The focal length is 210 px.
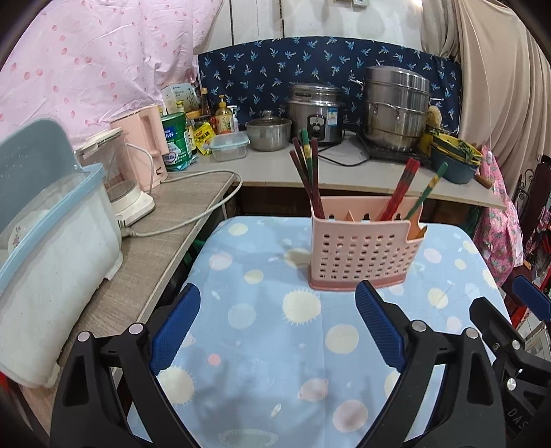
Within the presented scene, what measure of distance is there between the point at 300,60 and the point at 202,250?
97.6 centimetres

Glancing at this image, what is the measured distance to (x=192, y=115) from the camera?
34.21 inches

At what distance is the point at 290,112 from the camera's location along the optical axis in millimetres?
796

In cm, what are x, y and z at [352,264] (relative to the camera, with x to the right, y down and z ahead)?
(11.5, 6.3, 30.3)

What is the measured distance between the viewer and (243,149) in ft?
2.42

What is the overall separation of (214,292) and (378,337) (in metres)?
0.32

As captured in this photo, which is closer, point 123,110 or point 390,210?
point 390,210

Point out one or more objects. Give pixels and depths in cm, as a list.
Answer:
- steel rice cooker (315, 112): 73.0 cm
- stacked steel steamer pot (396, 107): 56.9 cm
- pink perforated plastic utensil holder (365, 250): 28.2 cm

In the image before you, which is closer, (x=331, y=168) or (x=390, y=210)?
(x=390, y=210)

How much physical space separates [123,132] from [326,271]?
548 millimetres

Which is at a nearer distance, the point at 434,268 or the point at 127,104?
the point at 434,268

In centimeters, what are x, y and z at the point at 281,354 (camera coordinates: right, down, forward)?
(0.7, 18.6, 25.9)

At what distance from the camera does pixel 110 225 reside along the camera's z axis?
0.27 meters

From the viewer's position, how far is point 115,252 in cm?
28.6

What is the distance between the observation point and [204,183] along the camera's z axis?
21.80 inches

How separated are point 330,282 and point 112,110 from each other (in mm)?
801

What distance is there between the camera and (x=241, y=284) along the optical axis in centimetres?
36.4

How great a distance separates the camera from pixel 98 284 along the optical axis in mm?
254
